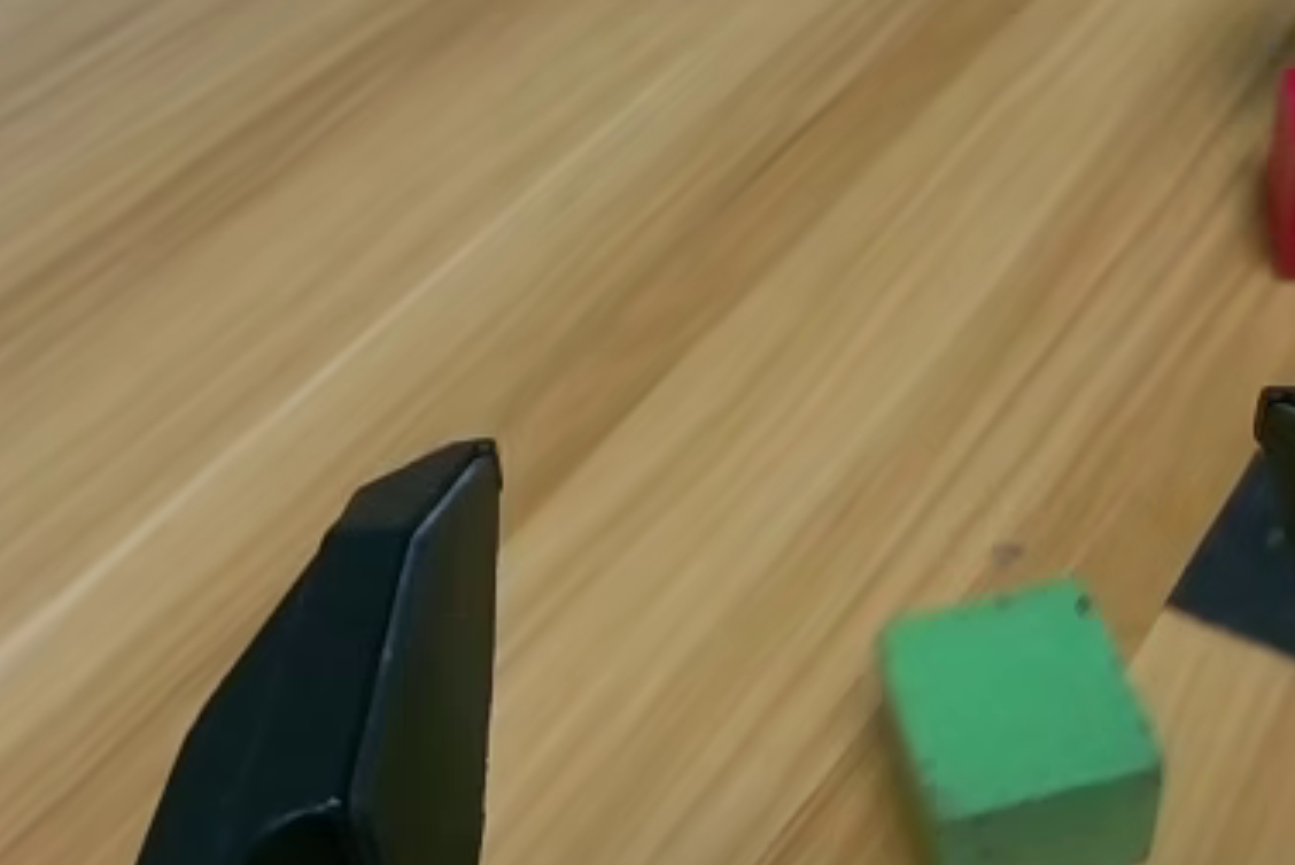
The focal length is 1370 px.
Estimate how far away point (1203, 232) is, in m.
0.36
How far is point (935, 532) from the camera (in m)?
0.31
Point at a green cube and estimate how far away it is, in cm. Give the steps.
Location: (1021, 742)
Endpoints: (904, 771), (1144, 708)
Span in the image = √((1144 - 904)² + (771 - 708)²) = 248 px
Physical span ≈ 4.2 cm
Depth = focal length × physical span / span in the image = 1370 × 4.2 / 248 = 23.2 cm
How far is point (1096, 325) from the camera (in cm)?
34.5
